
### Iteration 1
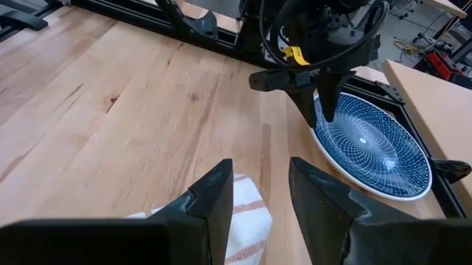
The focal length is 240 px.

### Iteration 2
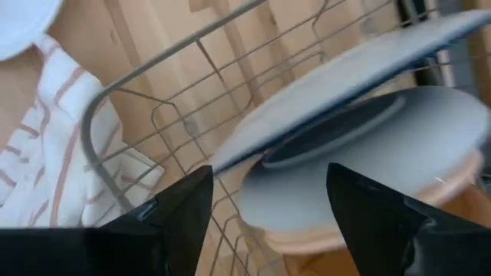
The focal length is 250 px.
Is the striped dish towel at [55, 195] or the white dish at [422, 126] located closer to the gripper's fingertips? the white dish
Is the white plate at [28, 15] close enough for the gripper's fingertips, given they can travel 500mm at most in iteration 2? yes
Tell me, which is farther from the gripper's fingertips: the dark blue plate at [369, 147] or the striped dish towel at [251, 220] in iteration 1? the dark blue plate
